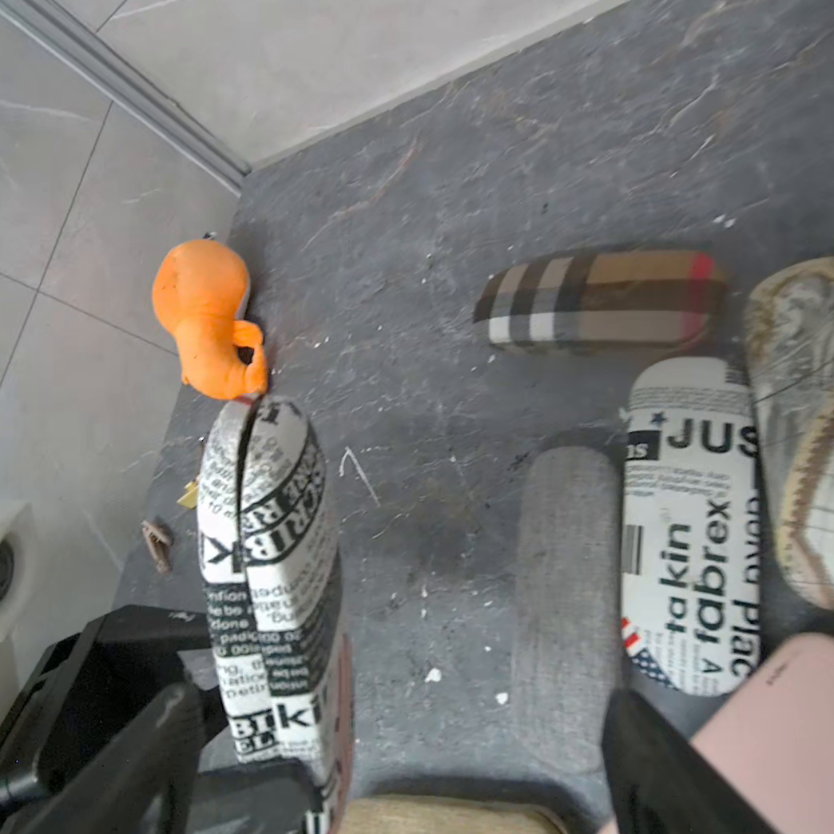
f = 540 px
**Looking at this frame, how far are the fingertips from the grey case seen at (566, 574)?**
That's about 22.2 centimeters.

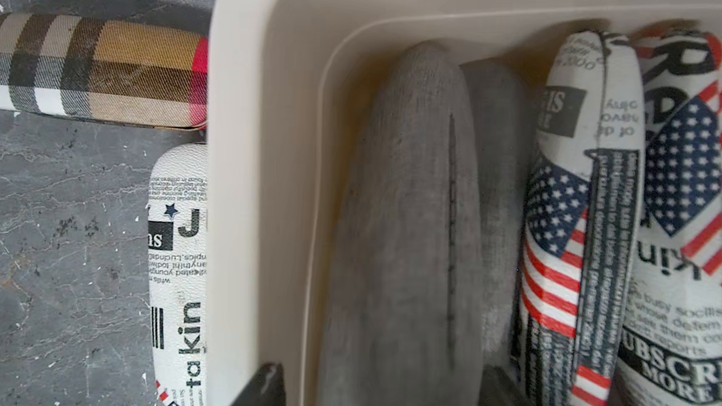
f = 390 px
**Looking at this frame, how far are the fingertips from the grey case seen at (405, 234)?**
That's about 3.8 centimeters.

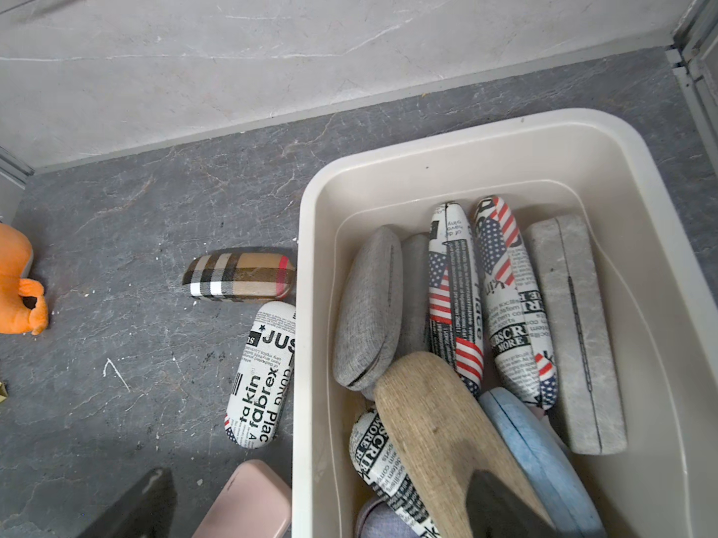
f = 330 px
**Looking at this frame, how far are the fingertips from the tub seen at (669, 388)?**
That's about 21.7 centimeters.

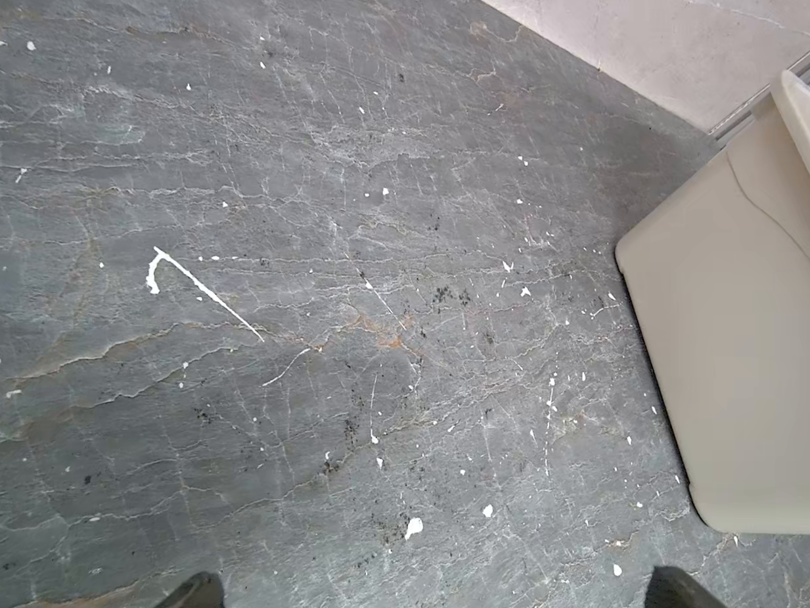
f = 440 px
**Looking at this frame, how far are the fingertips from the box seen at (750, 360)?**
That's about 33.4 centimeters.

